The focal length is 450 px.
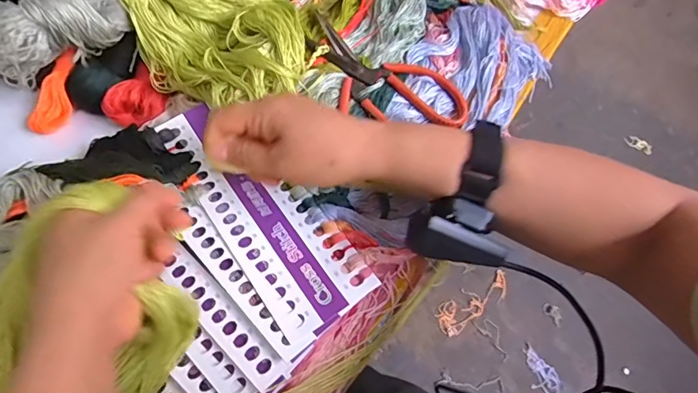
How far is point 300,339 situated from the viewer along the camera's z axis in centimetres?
33.7

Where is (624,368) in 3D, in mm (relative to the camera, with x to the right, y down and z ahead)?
(625, 390, 1022)

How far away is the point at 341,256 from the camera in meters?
0.376

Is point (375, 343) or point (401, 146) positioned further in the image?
point (375, 343)

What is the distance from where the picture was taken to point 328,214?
1.272ft

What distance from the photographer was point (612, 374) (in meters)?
1.038

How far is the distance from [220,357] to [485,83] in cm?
35.8

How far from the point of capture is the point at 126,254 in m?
0.290

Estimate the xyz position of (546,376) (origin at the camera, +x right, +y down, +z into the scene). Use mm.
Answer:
(446, 405, 1019)

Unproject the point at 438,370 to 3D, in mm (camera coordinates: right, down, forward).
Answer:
(199, 386, 1002)

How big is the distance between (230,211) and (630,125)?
1343 mm

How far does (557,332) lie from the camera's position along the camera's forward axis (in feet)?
3.494

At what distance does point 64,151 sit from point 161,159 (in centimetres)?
14.6

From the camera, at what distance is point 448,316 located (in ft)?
3.491

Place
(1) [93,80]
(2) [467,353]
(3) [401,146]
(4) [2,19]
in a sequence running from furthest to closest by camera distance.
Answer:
(2) [467,353], (1) [93,80], (4) [2,19], (3) [401,146]

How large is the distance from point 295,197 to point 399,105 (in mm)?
140

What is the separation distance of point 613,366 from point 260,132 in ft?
3.506

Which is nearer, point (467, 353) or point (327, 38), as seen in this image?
point (327, 38)

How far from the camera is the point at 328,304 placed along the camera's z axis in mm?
352

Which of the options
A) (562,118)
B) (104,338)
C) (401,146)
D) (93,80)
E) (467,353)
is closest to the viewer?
(104,338)

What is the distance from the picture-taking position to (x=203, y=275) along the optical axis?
0.368 m

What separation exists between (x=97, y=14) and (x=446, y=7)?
37.8cm
